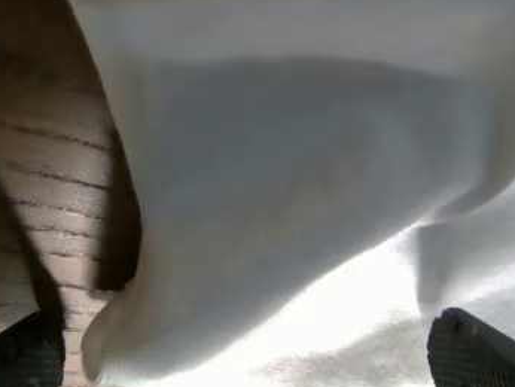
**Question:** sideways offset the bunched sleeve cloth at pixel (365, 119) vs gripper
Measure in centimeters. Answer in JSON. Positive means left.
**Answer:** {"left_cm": -2.0}

